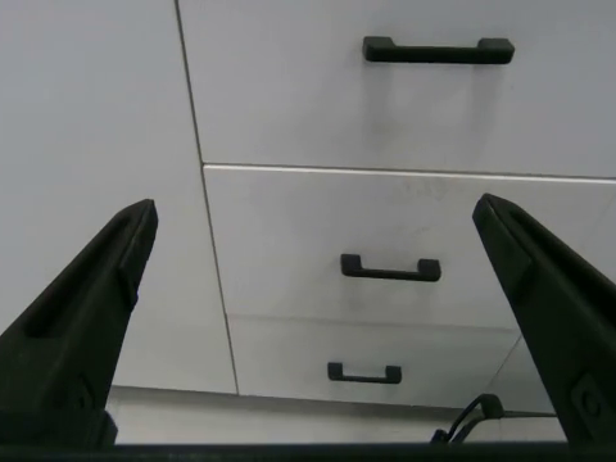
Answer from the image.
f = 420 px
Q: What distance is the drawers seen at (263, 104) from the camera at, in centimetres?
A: 33.6
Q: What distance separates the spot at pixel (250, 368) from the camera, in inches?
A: 22.7
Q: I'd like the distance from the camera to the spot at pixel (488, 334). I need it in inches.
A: 20.5
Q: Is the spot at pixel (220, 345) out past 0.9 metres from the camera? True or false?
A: false
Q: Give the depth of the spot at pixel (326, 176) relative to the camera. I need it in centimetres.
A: 37.7
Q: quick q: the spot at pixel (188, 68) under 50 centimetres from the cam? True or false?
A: true
